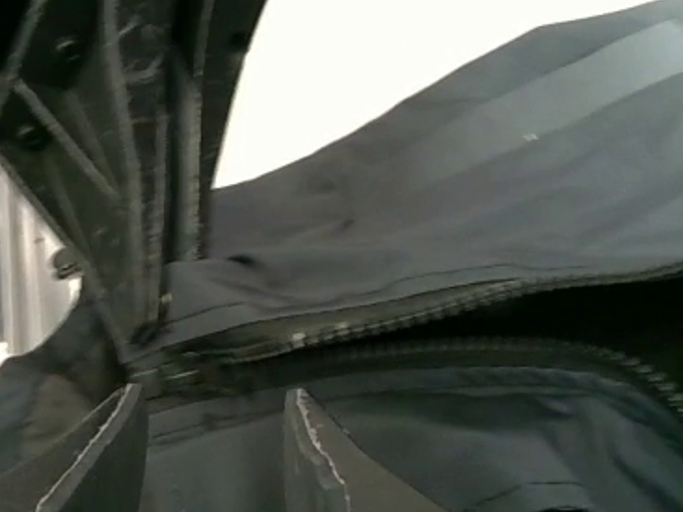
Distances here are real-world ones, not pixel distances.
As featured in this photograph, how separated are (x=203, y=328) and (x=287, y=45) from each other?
1.237 feet

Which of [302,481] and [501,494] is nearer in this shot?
[302,481]

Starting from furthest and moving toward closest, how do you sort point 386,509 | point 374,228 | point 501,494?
point 374,228 → point 501,494 → point 386,509

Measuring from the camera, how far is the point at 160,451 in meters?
0.18

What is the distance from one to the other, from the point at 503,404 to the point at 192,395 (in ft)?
0.26

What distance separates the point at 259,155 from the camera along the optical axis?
0.46 meters

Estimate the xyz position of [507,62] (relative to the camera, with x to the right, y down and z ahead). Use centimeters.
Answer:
(7.6, -9.0, 36.3)

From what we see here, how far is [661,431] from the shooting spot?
202mm

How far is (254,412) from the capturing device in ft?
0.61

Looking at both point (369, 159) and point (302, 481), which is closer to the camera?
point (302, 481)

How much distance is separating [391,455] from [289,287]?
0.05m

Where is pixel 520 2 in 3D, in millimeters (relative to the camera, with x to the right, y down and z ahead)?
(104, -149, 464)

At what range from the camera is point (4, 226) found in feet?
1.66

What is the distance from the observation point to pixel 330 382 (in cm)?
18.8

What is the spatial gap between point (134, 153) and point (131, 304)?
38 millimetres

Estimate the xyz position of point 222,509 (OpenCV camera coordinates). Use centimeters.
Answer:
(-3.0, 6.4, 17.8)

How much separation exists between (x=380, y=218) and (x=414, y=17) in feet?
0.68

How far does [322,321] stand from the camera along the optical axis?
173 millimetres

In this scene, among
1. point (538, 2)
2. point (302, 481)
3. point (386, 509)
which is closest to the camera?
point (386, 509)

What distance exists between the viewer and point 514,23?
456mm

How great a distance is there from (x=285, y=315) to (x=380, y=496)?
83 millimetres

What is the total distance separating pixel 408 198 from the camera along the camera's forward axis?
340mm

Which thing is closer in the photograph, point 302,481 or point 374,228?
point 302,481
